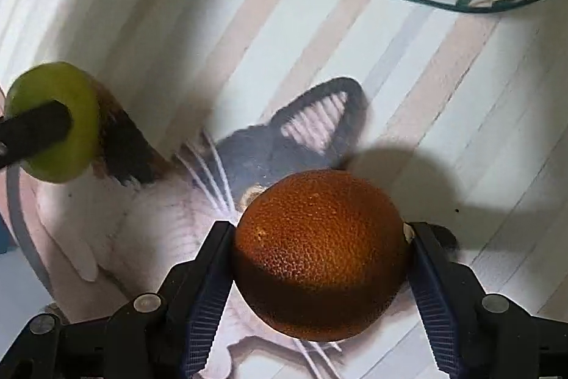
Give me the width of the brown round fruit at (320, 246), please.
Around 47 millimeters, I'd say.

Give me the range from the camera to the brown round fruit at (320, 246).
Roughly 89 millimeters.

